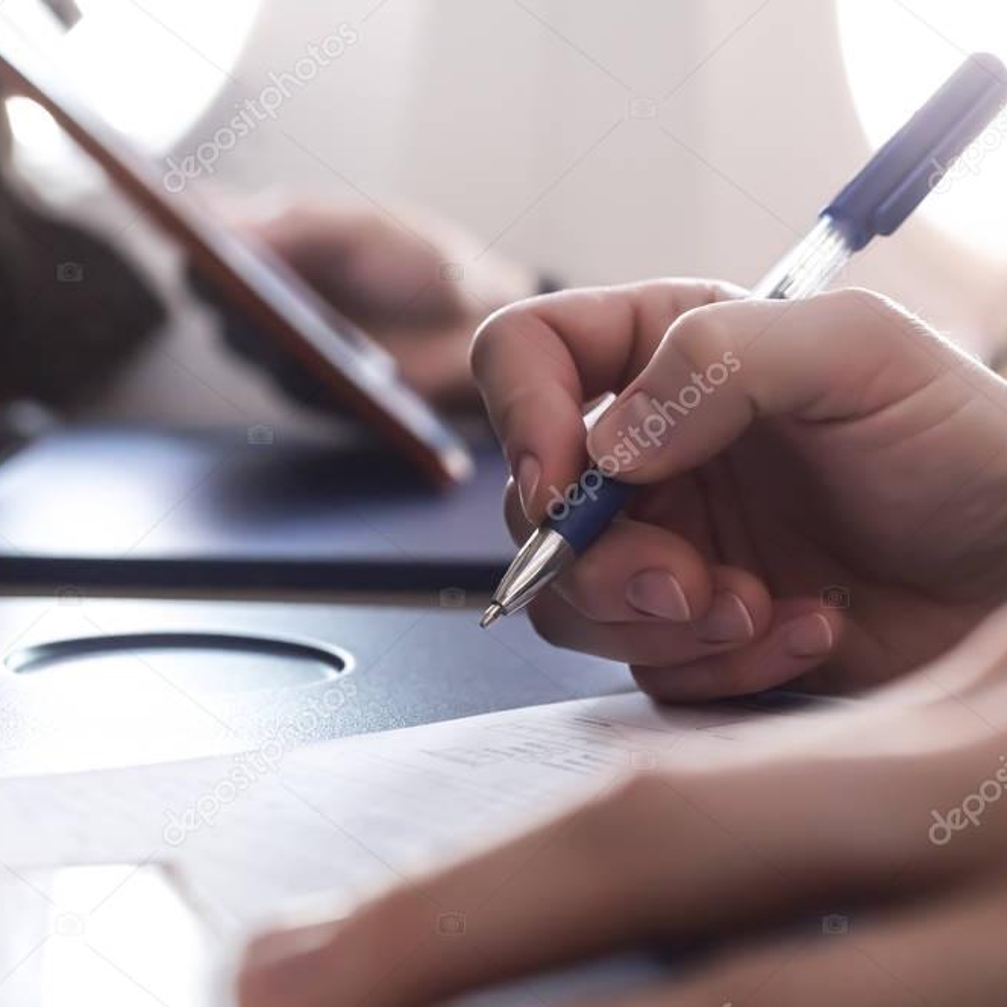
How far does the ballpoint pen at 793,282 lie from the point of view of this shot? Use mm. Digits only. 424
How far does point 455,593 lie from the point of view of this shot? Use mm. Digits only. 482
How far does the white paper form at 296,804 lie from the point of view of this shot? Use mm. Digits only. 336
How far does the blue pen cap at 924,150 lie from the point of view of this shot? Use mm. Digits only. 432
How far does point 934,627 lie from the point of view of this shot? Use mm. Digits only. 430
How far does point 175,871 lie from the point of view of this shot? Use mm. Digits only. 317
